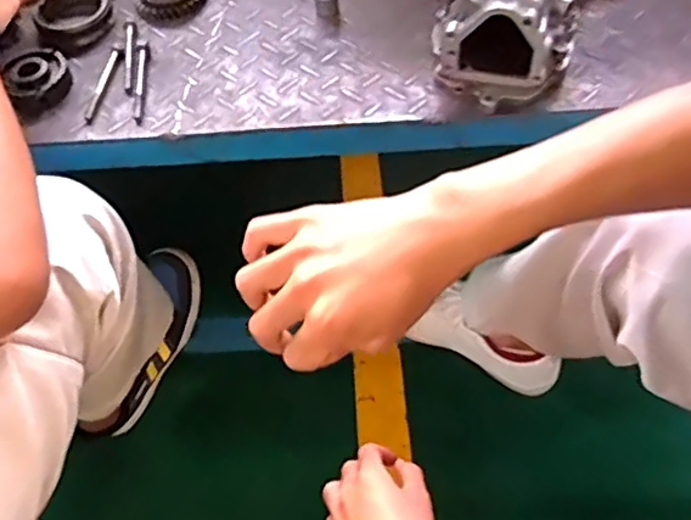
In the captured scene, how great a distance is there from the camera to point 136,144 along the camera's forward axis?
616mm

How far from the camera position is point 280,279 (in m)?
0.410

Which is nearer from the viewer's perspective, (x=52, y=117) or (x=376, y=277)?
(x=376, y=277)

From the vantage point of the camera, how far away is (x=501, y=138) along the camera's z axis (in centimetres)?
62.8

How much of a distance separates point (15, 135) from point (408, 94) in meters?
0.341

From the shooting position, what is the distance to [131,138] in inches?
24.13

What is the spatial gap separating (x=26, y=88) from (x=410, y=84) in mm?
369

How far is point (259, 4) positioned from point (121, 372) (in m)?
0.453

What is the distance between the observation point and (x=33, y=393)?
1.650 feet

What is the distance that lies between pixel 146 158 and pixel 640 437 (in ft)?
2.812

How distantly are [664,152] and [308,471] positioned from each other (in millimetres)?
1167

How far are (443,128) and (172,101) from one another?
26.1 cm

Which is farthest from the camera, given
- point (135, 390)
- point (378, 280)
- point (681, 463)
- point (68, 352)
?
point (681, 463)

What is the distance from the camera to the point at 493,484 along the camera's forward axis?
108.7 cm

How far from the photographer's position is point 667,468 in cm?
105.2

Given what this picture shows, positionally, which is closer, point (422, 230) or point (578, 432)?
point (422, 230)

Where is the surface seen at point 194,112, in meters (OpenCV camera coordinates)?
(-0.144, -0.140, 0.631)

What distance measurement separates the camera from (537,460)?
1.092 meters

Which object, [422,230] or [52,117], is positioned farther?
[52,117]

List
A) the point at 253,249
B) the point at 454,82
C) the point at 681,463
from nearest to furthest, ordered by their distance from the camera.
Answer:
1. the point at 253,249
2. the point at 454,82
3. the point at 681,463

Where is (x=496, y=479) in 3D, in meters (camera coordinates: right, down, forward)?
(0.236, 0.340, 1.089)

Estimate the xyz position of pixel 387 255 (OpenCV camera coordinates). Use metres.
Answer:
(0.024, -0.003, 0.387)

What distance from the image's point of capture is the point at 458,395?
3.703 feet
